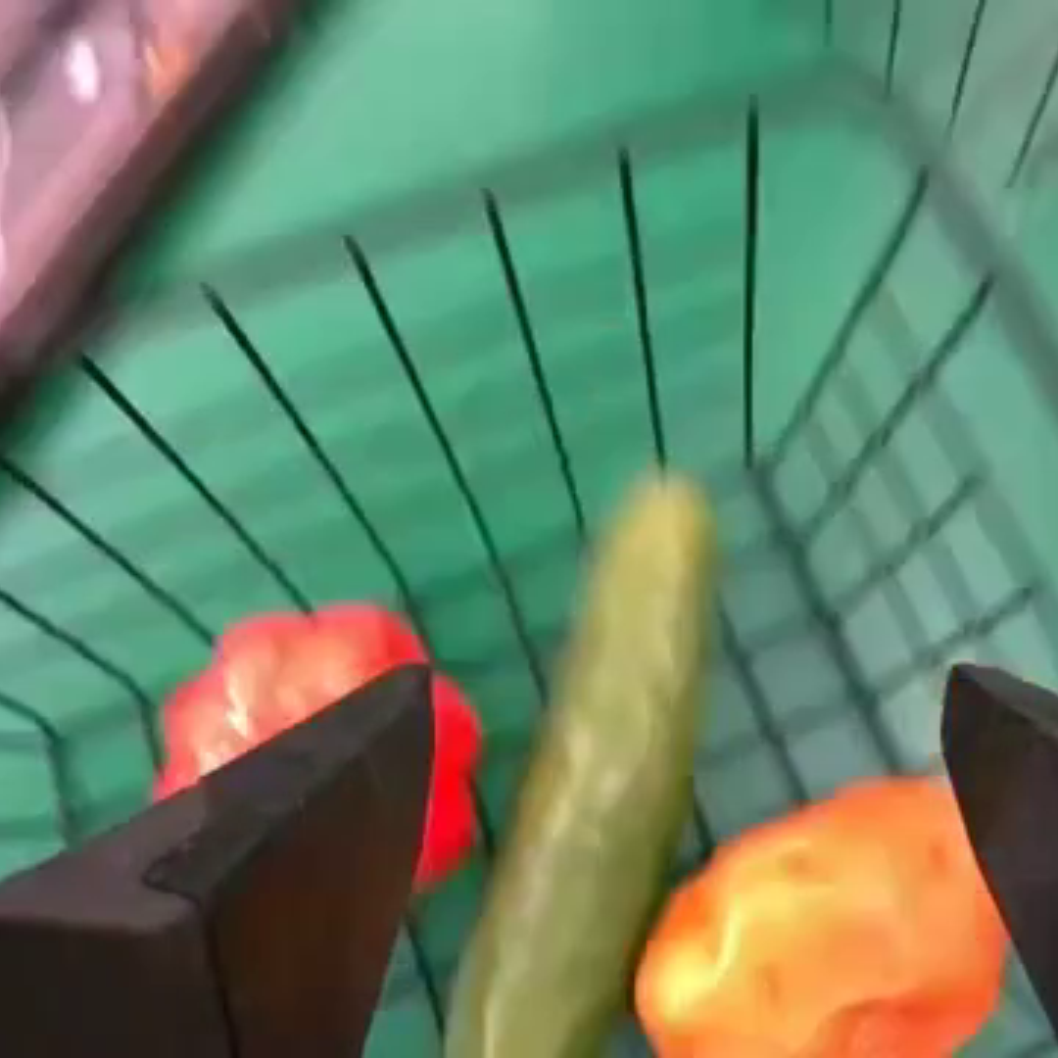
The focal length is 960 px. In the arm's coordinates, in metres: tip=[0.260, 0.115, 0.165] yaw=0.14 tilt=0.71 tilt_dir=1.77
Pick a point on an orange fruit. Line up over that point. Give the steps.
Orange fruit: pixel (818, 927)
Spot straight below the gripper: (680, 807)
Offset right in the picture ~ 0.029 m
Offset up in the picture ~ -0.026 m
Picture right, in the arm's axes = (cos(yaw), sin(yaw)) = (cos(0.14), sin(0.14)) = (0.990, 0.140)
Picture up, in the arm's axes = (-sin(yaw), cos(yaw)) = (-0.140, 0.990)
Move = offset right * picture right + offset up * picture up = 0.029 * (0.990, 0.140) + (-0.026) * (-0.140, 0.990) = (0.032, -0.022) m
Target = tip + move = (0.260, 0.115) + (0.032, -0.022) = (0.292, 0.093) m
Length of the move = sqrt(0.032**2 + (-0.022)**2) = 0.039 m
Lined up before the move (within 0.02 m)? 0.039 >= 0.02, so no
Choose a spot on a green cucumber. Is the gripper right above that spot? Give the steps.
Green cucumber: pixel (606, 733)
Spot straight below the gripper: (680, 807)
Offset right in the picture ~ -0.018 m
Offset up in the picture ~ 0.018 m
Picture right, in the arm's axes = (cos(yaw), sin(yaw)) = (cos(0.14), sin(0.14)) = (0.990, 0.140)
Picture up, in the arm's axes = (-sin(yaw), cos(yaw)) = (-0.140, 0.990)
Move = offset right * picture right + offset up * picture up = -0.018 * (0.990, 0.140) + 0.018 * (-0.140, 0.990) = (-0.020, 0.015) m
Target = tip + move = (0.260, 0.115) + (-0.020, 0.015) = (0.240, 0.130) m
Length of the move = sqrt((-0.020)**2 + 0.015**2) = 0.025 m
Lined up (within 0.02 m)? 0.025 >= 0.02, so no
